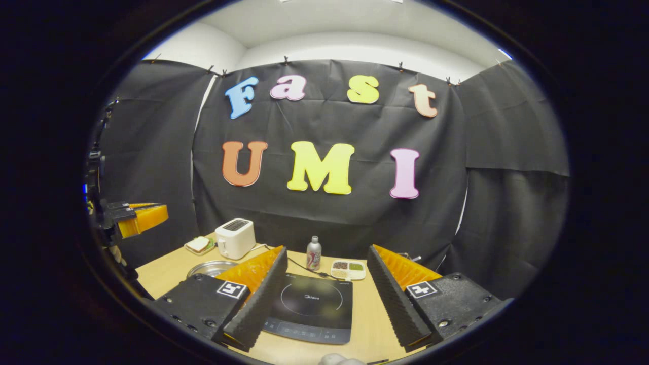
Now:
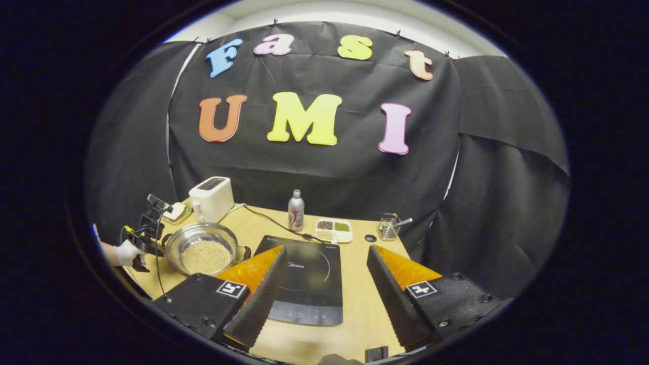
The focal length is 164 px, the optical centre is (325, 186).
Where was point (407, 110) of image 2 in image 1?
[416, 154]
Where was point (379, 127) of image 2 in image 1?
[390, 174]
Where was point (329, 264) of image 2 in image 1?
[342, 297]
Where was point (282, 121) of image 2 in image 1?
[300, 171]
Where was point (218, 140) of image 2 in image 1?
[242, 184]
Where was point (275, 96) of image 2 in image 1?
[293, 146]
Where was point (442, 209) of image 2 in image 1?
[454, 243]
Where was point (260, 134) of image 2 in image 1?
[281, 182]
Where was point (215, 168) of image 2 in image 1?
[238, 211]
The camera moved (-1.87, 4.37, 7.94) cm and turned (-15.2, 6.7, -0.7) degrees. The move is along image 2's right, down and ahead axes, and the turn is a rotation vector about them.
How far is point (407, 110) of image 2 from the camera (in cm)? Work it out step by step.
In image 1: (416, 154)
Lens distortion: too large to triangulate
Depth: about 71.4 cm
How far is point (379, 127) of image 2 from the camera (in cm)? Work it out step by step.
In image 1: (390, 174)
Lens distortion: too large to triangulate
Depth: about 77.0 cm
